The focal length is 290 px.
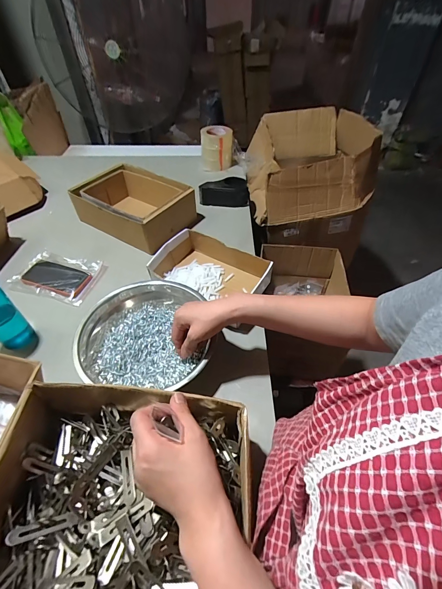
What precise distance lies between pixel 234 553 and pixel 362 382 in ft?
0.615

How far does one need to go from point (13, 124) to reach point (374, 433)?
1.447m

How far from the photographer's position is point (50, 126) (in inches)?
48.64

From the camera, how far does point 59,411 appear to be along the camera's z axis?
1.519 ft

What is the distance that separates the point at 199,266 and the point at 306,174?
17.52 inches

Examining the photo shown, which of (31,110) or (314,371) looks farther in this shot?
(31,110)

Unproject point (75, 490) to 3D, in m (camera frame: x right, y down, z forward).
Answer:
(-0.184, 0.248, 0.368)

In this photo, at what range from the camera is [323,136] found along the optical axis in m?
1.143

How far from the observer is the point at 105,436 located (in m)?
0.450

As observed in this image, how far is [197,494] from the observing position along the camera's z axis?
0.276 m

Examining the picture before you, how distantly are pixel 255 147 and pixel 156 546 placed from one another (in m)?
1.069

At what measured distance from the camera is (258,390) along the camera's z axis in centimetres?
52.2

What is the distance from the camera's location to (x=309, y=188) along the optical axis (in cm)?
89.1

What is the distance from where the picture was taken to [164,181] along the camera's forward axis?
82.3 cm

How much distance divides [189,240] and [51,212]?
0.480 metres

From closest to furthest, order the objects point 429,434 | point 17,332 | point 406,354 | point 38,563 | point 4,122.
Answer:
1. point 429,434
2. point 406,354
3. point 38,563
4. point 17,332
5. point 4,122

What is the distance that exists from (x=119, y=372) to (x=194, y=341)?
0.158 metres

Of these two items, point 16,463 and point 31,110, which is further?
point 31,110

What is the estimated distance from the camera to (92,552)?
1.091ft

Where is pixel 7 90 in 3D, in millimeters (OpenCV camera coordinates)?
(-851, -815, 1163)

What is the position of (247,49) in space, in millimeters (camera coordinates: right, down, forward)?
(199, -1869, 2225)

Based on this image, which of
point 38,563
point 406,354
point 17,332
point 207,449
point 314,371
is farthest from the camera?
point 314,371

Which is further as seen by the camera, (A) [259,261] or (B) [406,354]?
(A) [259,261]
